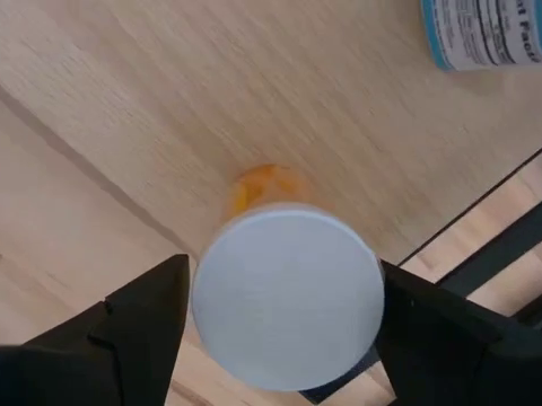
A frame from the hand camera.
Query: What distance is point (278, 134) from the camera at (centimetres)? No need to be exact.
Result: I'd say 14 cm.
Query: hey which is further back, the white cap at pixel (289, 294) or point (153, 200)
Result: Point (153, 200) is the more distant one.
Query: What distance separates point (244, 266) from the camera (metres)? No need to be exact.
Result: That's 0.08 m.
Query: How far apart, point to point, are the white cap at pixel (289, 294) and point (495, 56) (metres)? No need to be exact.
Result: Just about 0.08 m.
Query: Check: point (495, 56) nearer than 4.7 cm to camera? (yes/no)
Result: no
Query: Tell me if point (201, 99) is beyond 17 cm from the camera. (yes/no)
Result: no
